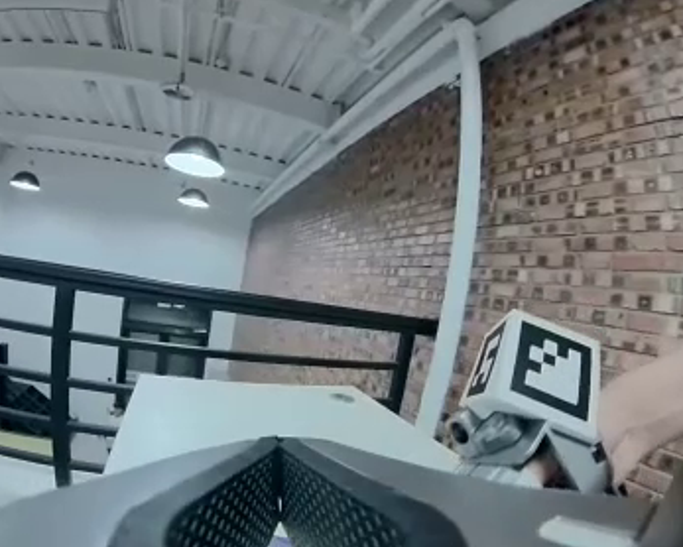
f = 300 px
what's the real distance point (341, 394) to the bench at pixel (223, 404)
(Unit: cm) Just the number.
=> 33.3
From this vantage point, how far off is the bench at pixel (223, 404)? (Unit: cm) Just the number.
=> 54.2
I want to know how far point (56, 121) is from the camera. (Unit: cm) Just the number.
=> 283.0
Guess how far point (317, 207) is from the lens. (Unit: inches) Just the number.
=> 119.4
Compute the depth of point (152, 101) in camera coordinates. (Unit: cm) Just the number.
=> 286.8
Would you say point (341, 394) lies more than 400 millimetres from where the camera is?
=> yes
